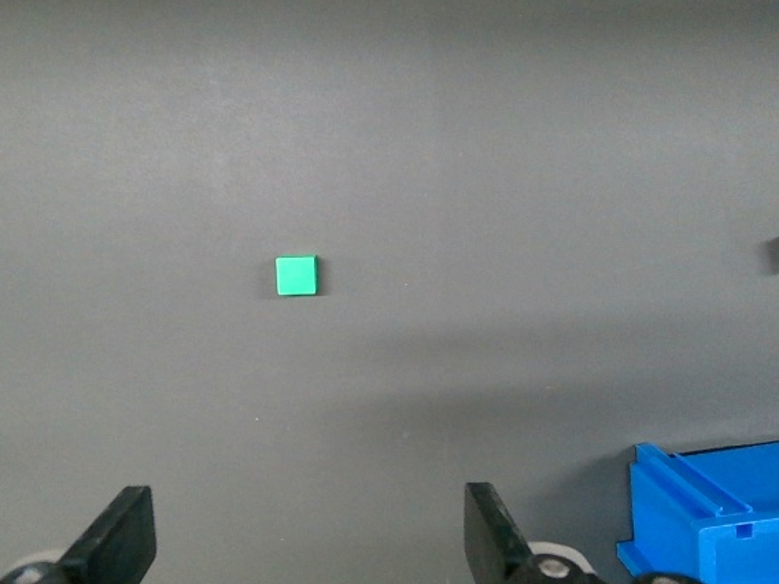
In the image from the wrist camera, what shift lines the gripper up on the green cube? No need to be exact.
Left 1 in, up 3 in
Project the fingertip-to-green cube vector onto the approach axis: how long is it? No need to be exact.
14 in
